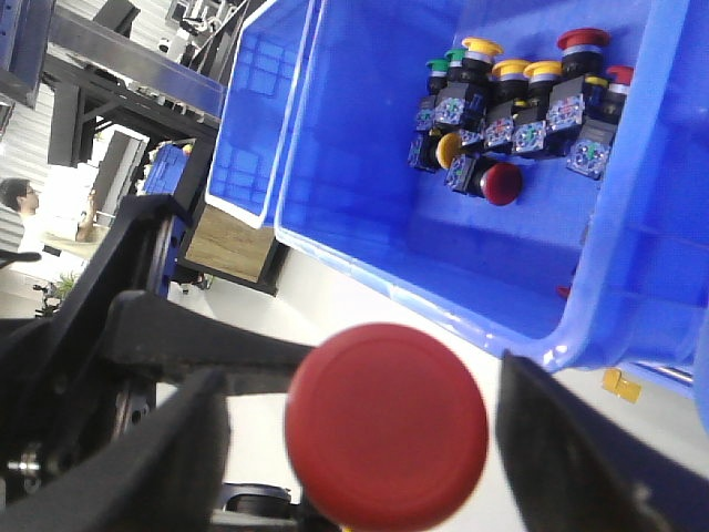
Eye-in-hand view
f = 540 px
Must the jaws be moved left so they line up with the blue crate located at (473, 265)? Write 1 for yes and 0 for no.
0
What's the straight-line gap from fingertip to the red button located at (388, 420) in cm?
1.8
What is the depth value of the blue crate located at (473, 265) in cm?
52.7
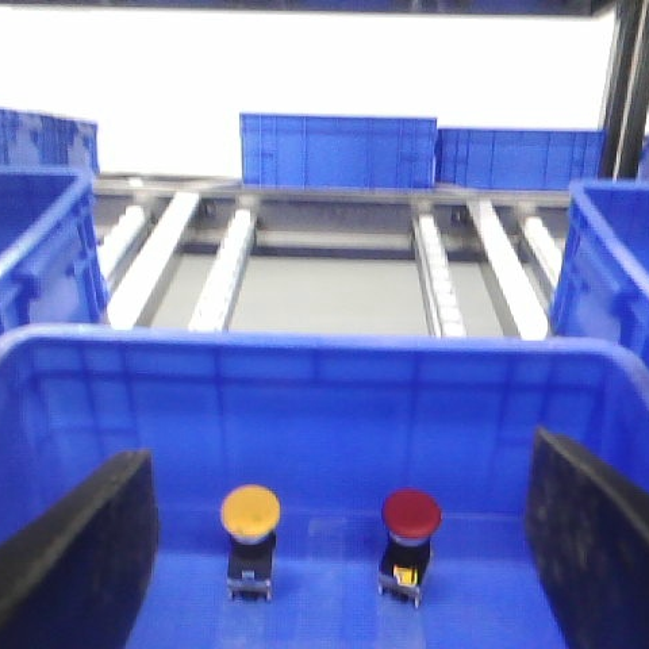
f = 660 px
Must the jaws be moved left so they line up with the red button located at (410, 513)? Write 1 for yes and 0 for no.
0
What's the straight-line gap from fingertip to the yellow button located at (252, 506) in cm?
34.2
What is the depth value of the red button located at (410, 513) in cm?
44.1
